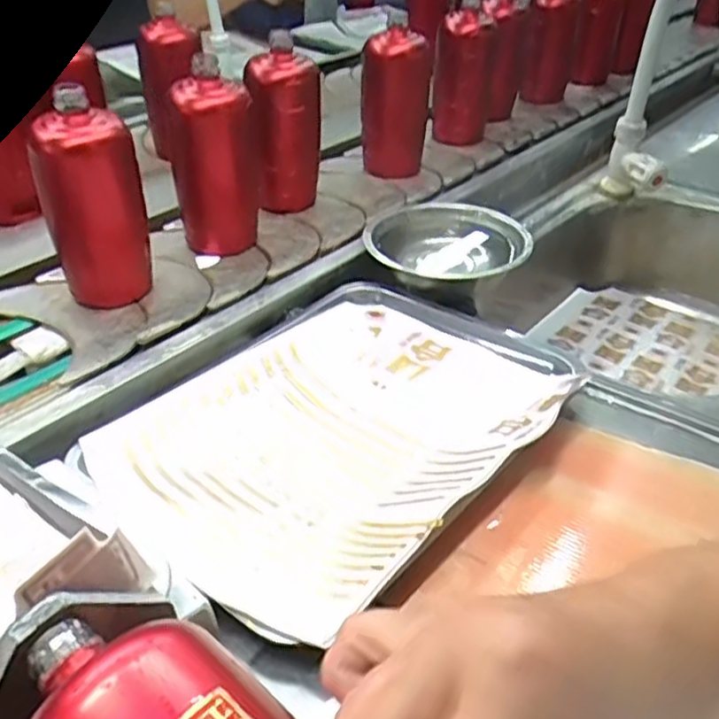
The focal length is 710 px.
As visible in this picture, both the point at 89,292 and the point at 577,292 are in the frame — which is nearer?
the point at 89,292

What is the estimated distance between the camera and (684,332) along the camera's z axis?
893 mm

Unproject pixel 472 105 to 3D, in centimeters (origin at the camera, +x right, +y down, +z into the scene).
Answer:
(16.5, -37.1, 104.1)

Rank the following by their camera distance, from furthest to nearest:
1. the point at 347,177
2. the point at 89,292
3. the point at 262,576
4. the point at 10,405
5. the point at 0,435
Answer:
the point at 347,177 > the point at 89,292 > the point at 10,405 > the point at 0,435 > the point at 262,576

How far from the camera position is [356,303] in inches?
27.49

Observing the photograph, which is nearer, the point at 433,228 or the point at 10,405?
the point at 10,405

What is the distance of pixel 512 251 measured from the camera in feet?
2.386

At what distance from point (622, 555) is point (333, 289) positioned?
14.98 inches

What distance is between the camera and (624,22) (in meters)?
1.291

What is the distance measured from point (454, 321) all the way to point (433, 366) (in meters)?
0.057

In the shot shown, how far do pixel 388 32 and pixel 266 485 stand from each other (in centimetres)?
65.7

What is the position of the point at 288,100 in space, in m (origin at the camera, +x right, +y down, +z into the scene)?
(-0.079, -0.289, 0.793)

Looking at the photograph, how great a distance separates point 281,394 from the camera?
1.898 feet

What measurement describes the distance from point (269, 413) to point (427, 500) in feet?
0.533

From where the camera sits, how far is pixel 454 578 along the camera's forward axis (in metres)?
0.435

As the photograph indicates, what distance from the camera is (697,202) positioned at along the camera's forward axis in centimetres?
93.7

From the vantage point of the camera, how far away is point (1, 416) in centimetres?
54.5

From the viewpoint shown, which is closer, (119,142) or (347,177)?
(119,142)

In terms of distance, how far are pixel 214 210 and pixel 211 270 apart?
0.063m

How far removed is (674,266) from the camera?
956 millimetres

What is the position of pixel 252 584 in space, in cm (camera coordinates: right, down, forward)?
(-6.1, 12.9, 40.8)

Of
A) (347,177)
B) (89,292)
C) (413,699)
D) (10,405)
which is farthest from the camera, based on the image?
(347,177)

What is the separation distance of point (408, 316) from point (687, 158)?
68.2 cm
